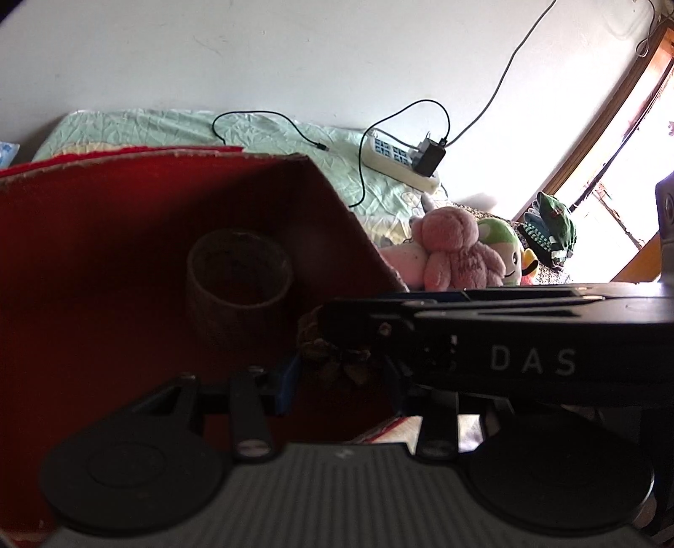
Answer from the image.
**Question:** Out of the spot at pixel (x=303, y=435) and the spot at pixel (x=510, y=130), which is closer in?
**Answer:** the spot at pixel (x=303, y=435)

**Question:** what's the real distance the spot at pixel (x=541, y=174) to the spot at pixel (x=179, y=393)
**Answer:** about 57 inches

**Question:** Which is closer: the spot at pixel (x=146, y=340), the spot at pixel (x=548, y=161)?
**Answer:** the spot at pixel (x=146, y=340)

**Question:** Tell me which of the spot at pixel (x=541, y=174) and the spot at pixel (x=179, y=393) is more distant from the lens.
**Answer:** the spot at pixel (x=541, y=174)

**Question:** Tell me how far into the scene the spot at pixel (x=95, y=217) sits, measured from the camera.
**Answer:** about 6 inches

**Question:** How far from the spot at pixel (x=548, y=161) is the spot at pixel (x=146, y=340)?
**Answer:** about 56 inches

